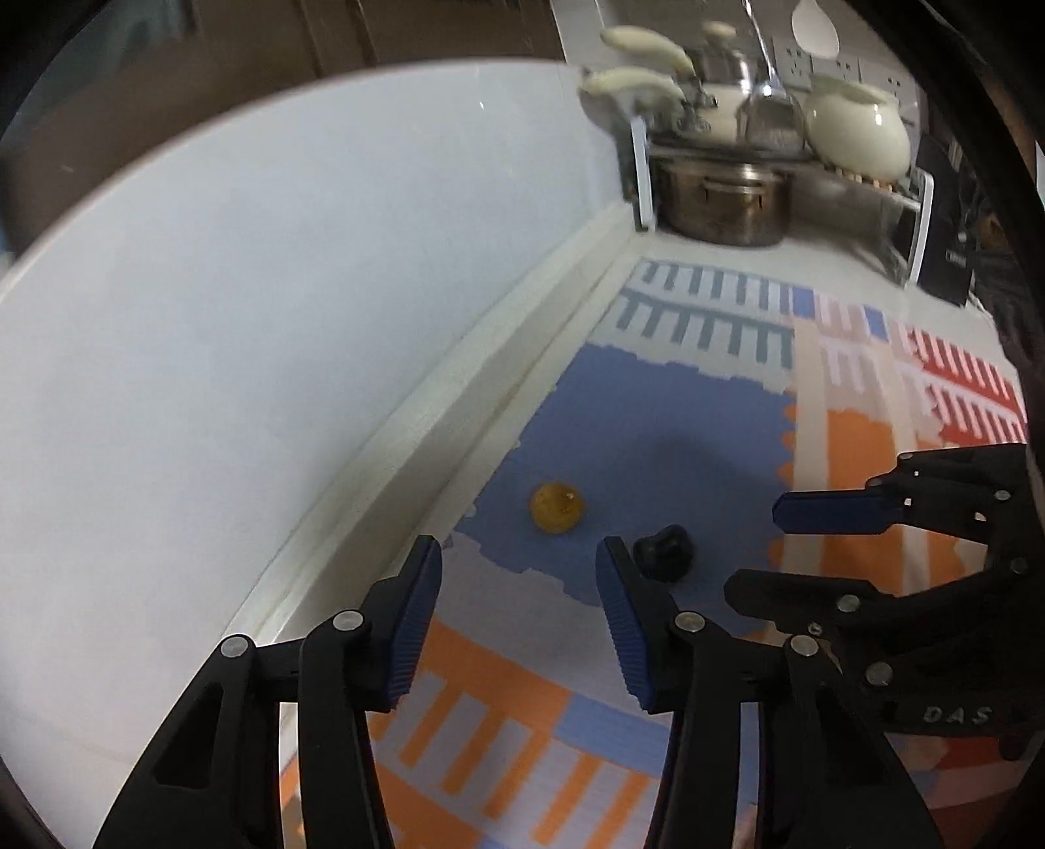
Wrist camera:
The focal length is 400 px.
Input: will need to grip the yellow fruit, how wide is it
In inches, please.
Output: ~1.1 inches
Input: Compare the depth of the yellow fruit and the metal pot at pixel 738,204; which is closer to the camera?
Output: the yellow fruit
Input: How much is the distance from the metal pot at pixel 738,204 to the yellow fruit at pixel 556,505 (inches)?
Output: ~16.8 inches
